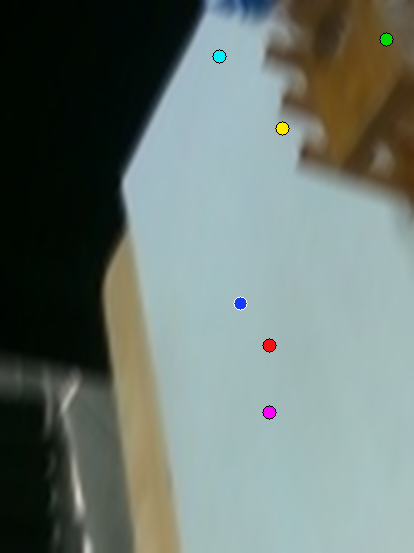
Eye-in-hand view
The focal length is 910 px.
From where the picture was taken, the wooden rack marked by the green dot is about 27.5 cm away.
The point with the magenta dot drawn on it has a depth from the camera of 45.3 cm.
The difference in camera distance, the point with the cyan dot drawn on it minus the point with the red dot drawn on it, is 14.8 cm.
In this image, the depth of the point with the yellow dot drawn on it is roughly 51.5 cm.
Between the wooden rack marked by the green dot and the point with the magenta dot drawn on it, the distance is 22.3 cm.
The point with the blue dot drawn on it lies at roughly 51.1 cm from the camera.
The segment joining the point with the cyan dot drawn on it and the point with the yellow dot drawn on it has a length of 12.1 cm.
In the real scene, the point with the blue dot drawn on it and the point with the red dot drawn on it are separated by 4.7 cm, point to point.
